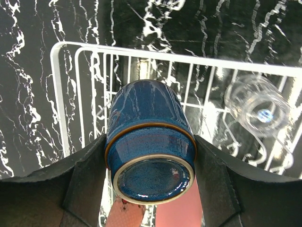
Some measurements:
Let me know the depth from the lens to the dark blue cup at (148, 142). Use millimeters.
The dark blue cup at (148, 142) lies at roughly 102 mm from the camera.
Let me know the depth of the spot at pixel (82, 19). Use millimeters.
The spot at pixel (82, 19) lies at roughly 293 mm from the camera.
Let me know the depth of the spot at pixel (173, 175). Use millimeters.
The spot at pixel (173, 175) lies at roughly 113 mm from the camera.
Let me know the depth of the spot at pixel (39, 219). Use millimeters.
The spot at pixel (39, 219) lies at roughly 60 mm from the camera.
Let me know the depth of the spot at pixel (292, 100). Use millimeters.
The spot at pixel (292, 100) lies at roughly 262 mm from the camera.
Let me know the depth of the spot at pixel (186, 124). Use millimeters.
The spot at pixel (186, 124) lies at roughly 122 mm from the camera.
